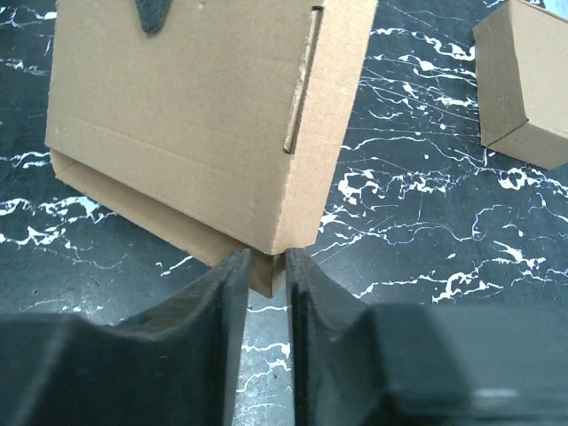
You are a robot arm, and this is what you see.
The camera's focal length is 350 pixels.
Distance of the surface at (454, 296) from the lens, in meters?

~0.310 meters

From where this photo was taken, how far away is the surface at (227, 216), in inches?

~5.9 inches

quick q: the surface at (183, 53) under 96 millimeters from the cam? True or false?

false

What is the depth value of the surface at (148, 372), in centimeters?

~5.1 centimeters

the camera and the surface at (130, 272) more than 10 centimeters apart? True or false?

true

